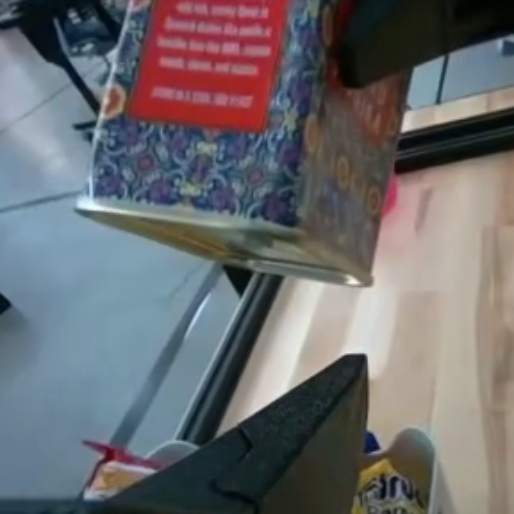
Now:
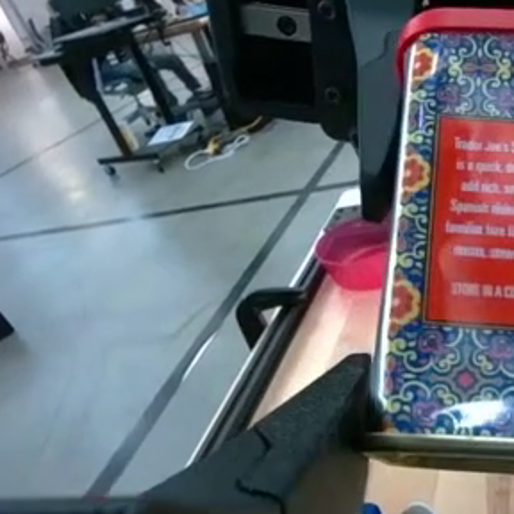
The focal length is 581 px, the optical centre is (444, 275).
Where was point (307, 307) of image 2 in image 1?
hidden
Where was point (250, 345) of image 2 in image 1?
[240, 293]
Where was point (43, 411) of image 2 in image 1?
[50, 380]
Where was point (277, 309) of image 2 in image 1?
hidden
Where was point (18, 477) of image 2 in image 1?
[34, 445]
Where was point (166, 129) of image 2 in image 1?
hidden
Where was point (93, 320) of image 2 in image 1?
[89, 288]
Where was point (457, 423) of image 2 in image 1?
moved
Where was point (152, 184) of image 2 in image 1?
hidden
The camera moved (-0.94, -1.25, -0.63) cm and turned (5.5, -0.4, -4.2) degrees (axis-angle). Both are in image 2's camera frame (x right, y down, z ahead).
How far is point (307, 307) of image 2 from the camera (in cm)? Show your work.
Same point in image 1: hidden, so can't triangulate
Depth ≈ 64.8 cm
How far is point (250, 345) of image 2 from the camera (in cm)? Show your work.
Same point in image 1: (240, 293)
Lens distortion: small
With the camera's turn undone = (240, 293) rotated by (-5.5, 0.4, 4.2) degrees = (240, 334)
Parallax in y = 334 - 345 = -11 px
Pixels from centre = 334 - 275 = 59 px
Depth = (focal length × move down - pixels from centre × move ahead) / parallax = (581 × (-1.25) - 59 × (-0.63)) / (-11) = (-726.25 - (-37.17)) / (-11) = -689.08 / (-11) = 62.6 cm
